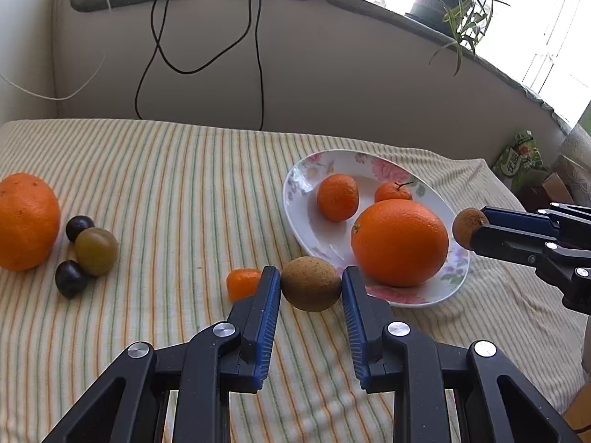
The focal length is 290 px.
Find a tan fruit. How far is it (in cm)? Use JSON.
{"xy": [311, 284], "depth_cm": 11.5}
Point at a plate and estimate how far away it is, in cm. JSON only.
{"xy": [301, 194], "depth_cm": 23.9}
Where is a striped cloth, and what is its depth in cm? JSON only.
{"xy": [153, 180], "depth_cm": 22.9}
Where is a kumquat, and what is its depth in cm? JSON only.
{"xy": [243, 282], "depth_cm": 16.9}
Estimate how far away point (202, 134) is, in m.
0.301
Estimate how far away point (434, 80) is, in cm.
55.1
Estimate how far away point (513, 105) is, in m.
0.646
